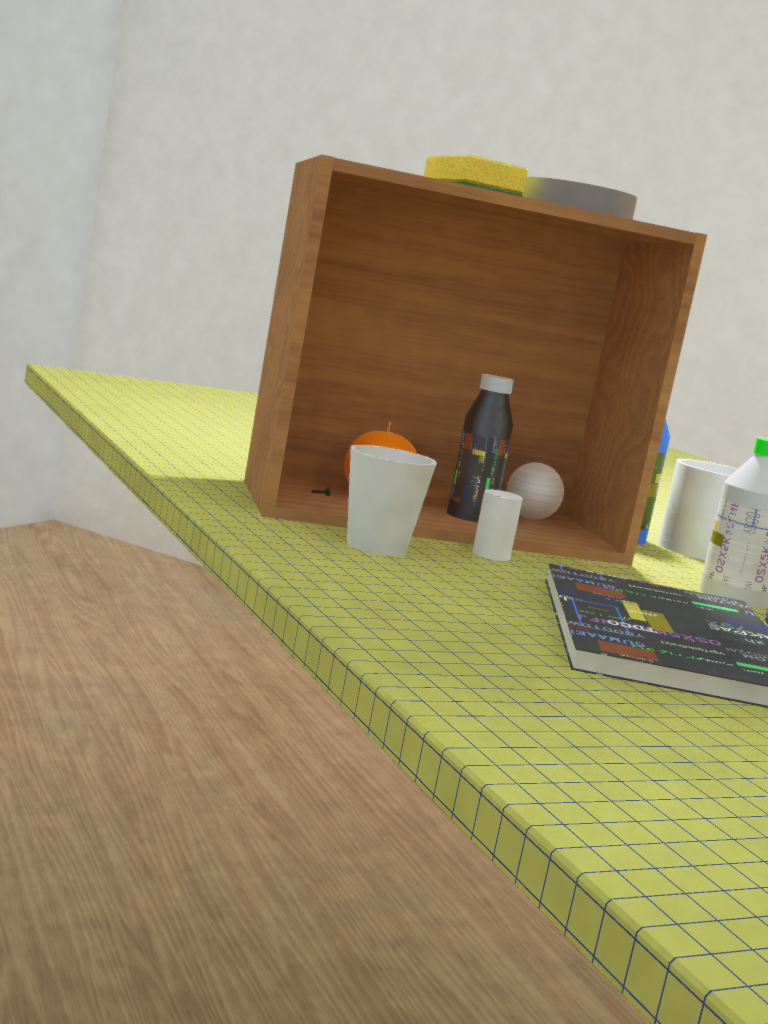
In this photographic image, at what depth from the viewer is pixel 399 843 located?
2.461 m

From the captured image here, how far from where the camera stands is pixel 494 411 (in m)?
1.132

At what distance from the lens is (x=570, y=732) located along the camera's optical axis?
660mm

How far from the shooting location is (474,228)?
1185 mm

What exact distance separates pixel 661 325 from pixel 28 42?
330.7 centimetres

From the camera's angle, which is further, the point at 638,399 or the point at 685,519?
the point at 685,519

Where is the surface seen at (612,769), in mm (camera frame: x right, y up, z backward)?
(116, -130, -617)

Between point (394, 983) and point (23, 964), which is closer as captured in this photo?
point (23, 964)

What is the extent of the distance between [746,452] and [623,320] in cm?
239.3

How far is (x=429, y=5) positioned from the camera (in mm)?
3716

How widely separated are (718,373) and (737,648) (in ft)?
9.055

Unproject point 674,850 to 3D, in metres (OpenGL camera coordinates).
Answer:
(0.128, -0.149, -0.536)

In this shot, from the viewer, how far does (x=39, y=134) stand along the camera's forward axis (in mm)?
3970

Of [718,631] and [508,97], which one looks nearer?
[718,631]

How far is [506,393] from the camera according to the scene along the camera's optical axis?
3.727 ft

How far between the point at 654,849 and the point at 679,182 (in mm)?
3203

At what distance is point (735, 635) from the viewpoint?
880mm
